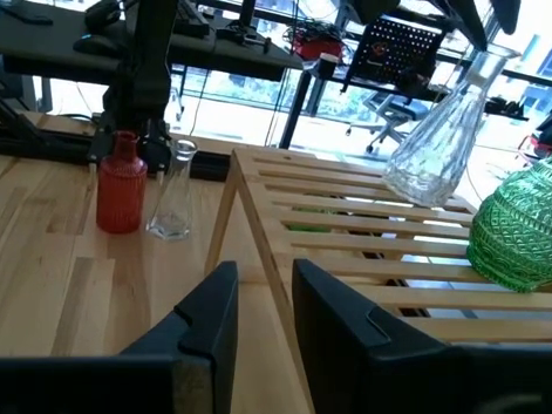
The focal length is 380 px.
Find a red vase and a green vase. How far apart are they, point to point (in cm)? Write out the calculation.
Red vase: at (122, 174), depth: about 46.0 cm
Green vase: at (533, 232), depth: about 25.1 cm
Offset in the image plane: about 33.8 cm
Depth offset = 46.0 - 25.1 = 20.9 cm
Total distance = sqrt(offset in the image plane^2 + depth offset^2) = sqrt(33.8^2 + 20.9^2) = 39.7 cm
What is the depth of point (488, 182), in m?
3.468
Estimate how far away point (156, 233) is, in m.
0.512
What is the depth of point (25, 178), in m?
0.551
